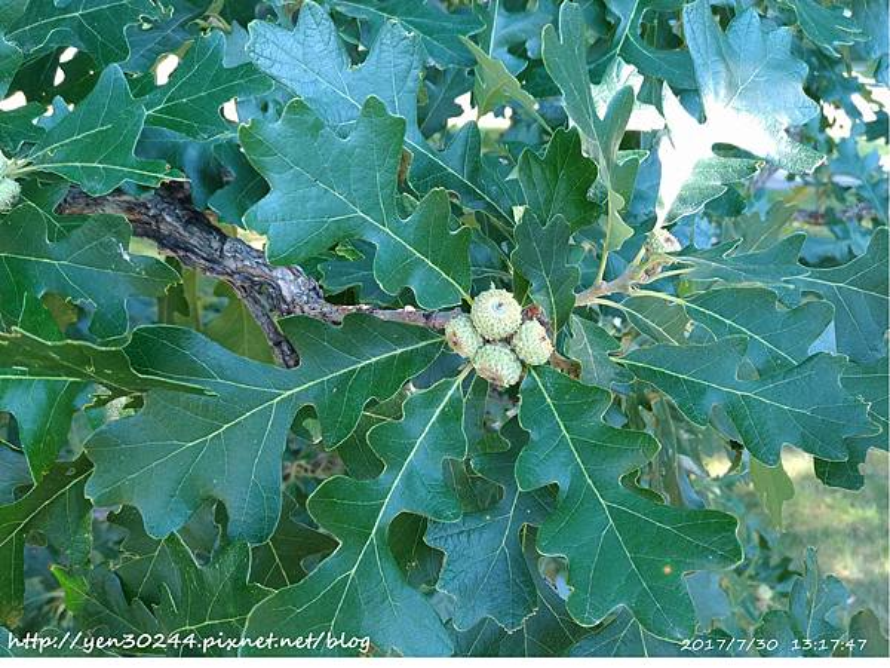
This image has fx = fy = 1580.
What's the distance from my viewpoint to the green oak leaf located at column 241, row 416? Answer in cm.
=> 62.5
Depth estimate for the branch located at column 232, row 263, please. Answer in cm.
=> 70.3
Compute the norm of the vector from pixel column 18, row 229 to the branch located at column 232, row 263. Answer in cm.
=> 10.2
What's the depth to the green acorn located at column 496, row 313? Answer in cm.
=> 63.6
